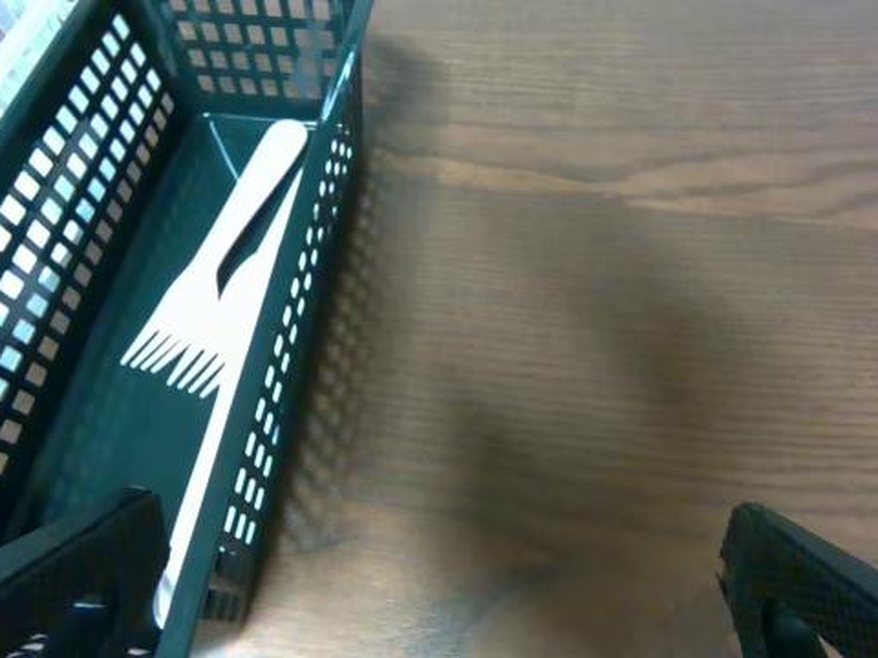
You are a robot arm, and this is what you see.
<question>How far away from the fingertips is the black basket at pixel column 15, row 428?</question>
<answer>21.7 cm</answer>
<question>the move, not forward, that aims the claw at the white handle at pixel column 284, row 139?</question>
<answer>Left 8.6 cm and up 3.0 cm</answer>
<question>what sideways move puts the gripper in line with the white fork at pixel column 178, row 329?</question>
<answer>Left 12.1 cm</answer>
